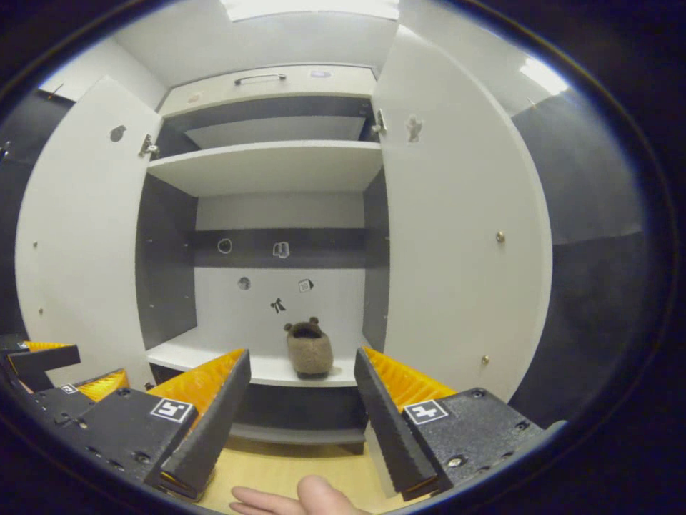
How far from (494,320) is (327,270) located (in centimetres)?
50.9

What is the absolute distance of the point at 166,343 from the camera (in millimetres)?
367

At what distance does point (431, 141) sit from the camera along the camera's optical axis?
21.0 centimetres

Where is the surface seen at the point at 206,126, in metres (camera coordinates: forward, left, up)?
(0.431, 0.336, 0.400)

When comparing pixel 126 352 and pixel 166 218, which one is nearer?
pixel 126 352

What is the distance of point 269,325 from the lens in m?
0.594

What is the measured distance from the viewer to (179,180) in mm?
429

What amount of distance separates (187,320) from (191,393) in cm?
57.8

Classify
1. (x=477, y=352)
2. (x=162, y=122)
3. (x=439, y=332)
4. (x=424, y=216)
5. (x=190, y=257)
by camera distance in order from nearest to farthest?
1. (x=477, y=352)
2. (x=439, y=332)
3. (x=424, y=216)
4. (x=162, y=122)
5. (x=190, y=257)

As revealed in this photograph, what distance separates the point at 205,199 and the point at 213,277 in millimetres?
277

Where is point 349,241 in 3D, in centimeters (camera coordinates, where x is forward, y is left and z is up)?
(63.2, -1.8, 5.0)

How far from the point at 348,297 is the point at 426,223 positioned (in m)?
0.420

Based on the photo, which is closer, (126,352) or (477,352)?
(477,352)

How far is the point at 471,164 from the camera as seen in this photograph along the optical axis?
15.7 centimetres

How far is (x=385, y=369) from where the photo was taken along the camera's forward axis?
11.6 centimetres

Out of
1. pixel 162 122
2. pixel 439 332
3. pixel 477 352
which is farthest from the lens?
pixel 162 122

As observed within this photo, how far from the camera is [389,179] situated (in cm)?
35.3

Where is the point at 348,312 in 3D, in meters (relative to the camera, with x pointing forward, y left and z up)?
(0.621, -0.018, -0.173)

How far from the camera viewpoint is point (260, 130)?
19.96 inches

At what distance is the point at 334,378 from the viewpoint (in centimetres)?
34.4

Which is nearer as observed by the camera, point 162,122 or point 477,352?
point 477,352

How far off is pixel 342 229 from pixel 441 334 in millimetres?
472

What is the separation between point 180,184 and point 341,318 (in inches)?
23.66
